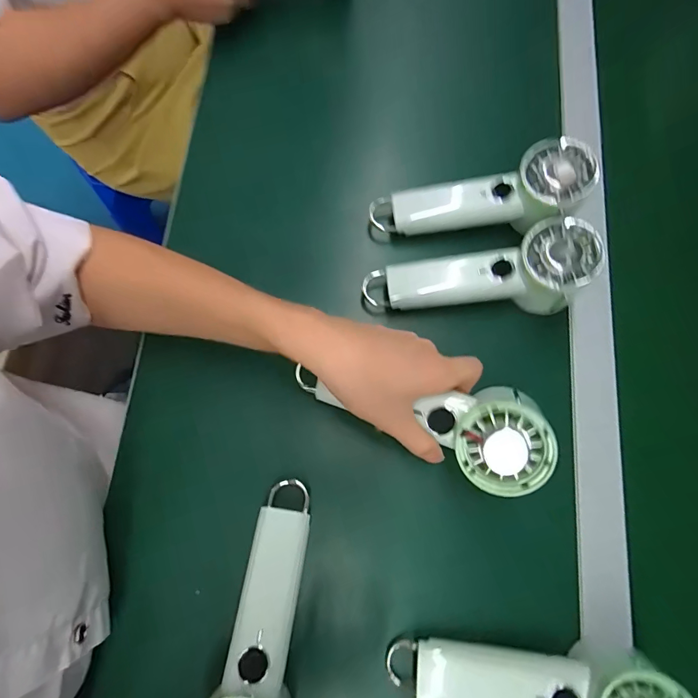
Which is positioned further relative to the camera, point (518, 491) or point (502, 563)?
point (502, 563)

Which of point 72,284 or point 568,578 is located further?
point 568,578

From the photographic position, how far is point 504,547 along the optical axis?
0.371 m

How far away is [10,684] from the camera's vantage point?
0.673 feet

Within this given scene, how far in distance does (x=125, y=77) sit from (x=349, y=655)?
0.763 metres

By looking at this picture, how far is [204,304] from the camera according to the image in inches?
10.99

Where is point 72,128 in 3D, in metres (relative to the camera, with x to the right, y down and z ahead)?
(-0.406, -0.323, 0.598)

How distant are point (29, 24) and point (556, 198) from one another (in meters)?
0.522

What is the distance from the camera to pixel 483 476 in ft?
0.939

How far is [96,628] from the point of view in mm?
281

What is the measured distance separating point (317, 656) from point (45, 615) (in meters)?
0.223

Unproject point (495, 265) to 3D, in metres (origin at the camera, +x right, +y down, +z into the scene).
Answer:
(0.129, -0.074, 0.359)

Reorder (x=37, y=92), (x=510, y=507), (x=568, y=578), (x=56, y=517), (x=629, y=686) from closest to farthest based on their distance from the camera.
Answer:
1. (x=56, y=517)
2. (x=629, y=686)
3. (x=568, y=578)
4. (x=510, y=507)
5. (x=37, y=92)

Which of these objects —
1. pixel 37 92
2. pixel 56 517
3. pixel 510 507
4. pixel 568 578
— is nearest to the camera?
pixel 56 517

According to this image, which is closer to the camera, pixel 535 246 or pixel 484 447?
pixel 484 447

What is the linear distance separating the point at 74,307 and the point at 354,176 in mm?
603

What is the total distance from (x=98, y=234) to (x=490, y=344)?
366 millimetres

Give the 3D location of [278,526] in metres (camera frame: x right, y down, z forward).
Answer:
(-0.055, 0.140, 0.320)

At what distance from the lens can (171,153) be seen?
2.099ft

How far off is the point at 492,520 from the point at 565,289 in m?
0.219

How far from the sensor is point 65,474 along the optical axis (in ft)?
0.826

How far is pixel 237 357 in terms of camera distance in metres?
0.386

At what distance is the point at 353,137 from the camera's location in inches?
28.02
